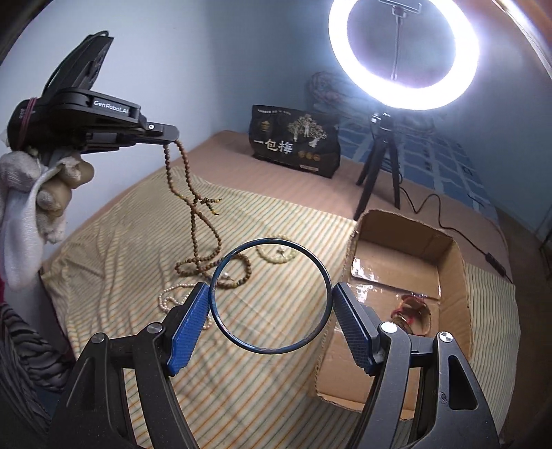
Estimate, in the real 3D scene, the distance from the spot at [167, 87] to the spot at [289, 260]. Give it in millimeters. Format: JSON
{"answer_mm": 571}
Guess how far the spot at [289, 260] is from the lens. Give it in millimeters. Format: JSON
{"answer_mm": 306}
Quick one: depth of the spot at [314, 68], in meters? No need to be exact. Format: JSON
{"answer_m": 0.93}
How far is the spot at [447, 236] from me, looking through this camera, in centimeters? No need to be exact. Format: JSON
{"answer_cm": 24}
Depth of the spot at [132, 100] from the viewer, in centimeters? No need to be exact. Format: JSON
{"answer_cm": 39}
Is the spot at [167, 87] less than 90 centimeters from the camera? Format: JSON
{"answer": true}
